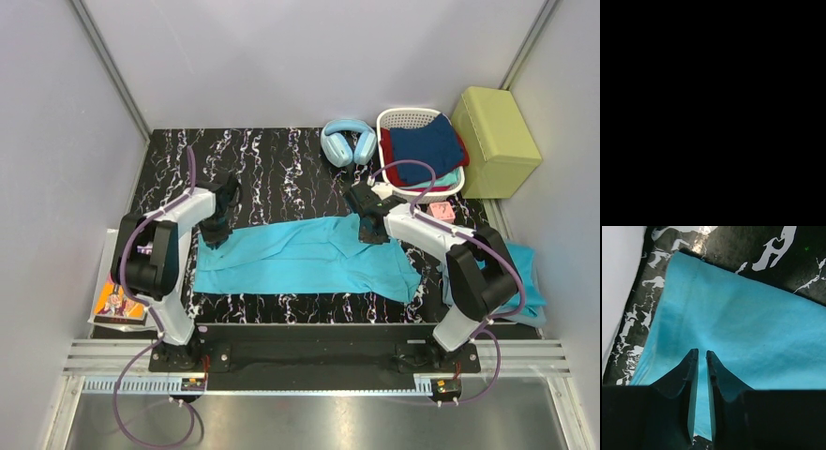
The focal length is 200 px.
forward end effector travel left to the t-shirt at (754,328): 1.8cm
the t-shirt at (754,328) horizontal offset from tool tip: Right: 4.0cm
